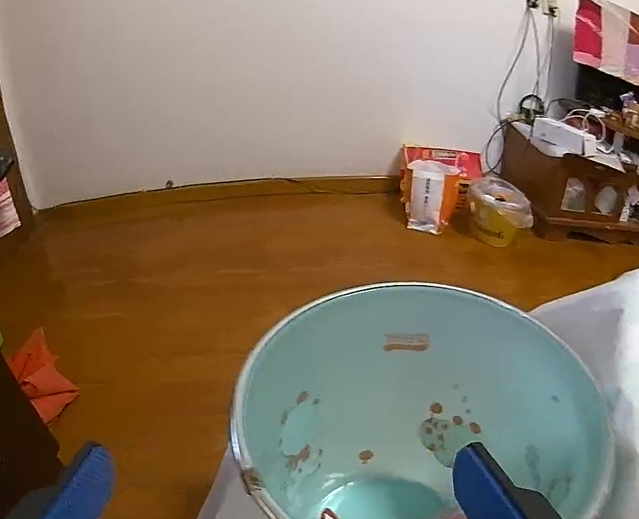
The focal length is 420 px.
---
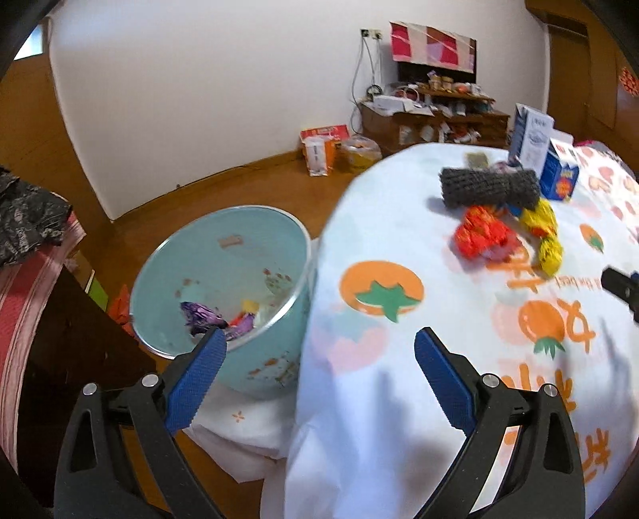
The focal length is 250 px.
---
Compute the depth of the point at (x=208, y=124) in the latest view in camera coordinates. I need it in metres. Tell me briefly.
About 1.519 meters.

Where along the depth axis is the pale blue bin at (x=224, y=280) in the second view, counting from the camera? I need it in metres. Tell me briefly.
0.382 meters or so.

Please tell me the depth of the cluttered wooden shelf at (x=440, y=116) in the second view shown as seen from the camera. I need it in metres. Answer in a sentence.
I'd say 1.470 meters.

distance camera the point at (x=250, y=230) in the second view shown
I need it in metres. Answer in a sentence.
It's about 0.341 meters away.

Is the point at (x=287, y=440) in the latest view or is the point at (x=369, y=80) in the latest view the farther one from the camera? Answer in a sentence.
It's the point at (x=369, y=80) in the latest view.

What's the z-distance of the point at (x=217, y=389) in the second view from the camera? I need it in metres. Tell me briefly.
About 0.355 meters.

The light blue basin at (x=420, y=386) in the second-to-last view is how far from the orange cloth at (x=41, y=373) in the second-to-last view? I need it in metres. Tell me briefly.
About 1.034 meters.

